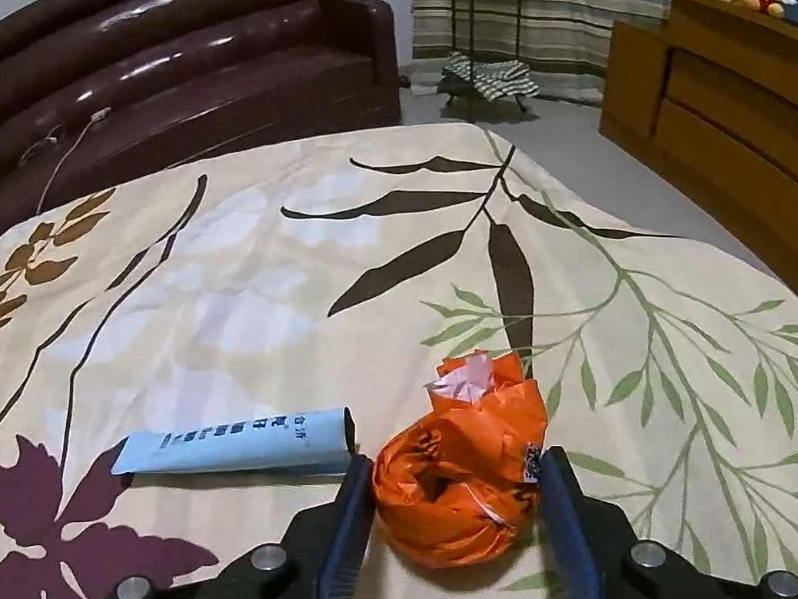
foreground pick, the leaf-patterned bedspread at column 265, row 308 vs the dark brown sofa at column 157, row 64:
the leaf-patterned bedspread
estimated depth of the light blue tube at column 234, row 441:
5.2 inches
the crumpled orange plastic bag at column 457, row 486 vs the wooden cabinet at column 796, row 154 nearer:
the crumpled orange plastic bag
